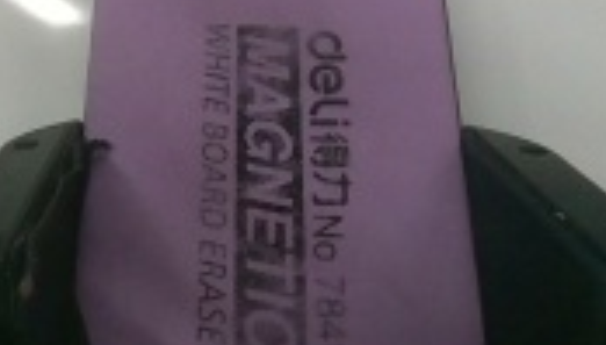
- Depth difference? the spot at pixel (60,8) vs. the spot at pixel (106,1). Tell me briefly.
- by 0.044 metres
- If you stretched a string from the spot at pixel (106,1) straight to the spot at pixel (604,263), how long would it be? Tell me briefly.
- About 0.062 metres apart.
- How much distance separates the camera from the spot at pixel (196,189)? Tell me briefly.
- About 0.085 metres.
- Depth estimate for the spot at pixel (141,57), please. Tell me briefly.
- 0.089 metres or so.
